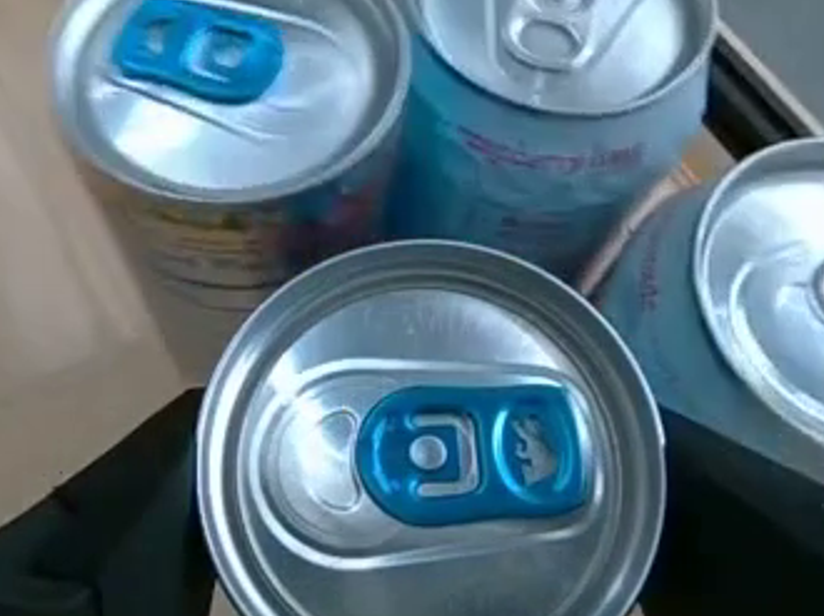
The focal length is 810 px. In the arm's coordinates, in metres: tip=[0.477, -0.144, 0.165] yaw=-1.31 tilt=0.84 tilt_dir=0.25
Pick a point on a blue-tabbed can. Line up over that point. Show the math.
Blue-tabbed can: at (433, 470)
Spot straight below the gripper: (436, 421)
Gap right in the picture ≈ -0.003 m
Gap up in the picture ≈ -0.011 m
Picture right, in the arm's axes = (cos(yaw), sin(yaw)) = (cos(-1.31), sin(-1.31)) = (0.258, -0.966)
Picture up, in the arm's axes = (-sin(yaw), cos(yaw)) = (0.966, 0.258)
Move = gap right · picture right + gap up · picture up = -0.003 · (0.258, -0.966) + (-0.011) · (0.966, 0.258) = (-0.011, 0.000) m
Goal = tip + move = (0.477, -0.144) + (-0.011, 0.000) = (0.466, -0.144) m
Length of the move = √((-0.011)² + 0.000²) = 0.011 m
Lined up to begin with (within 0.02 m)? 0.011 < 0.02, so yes
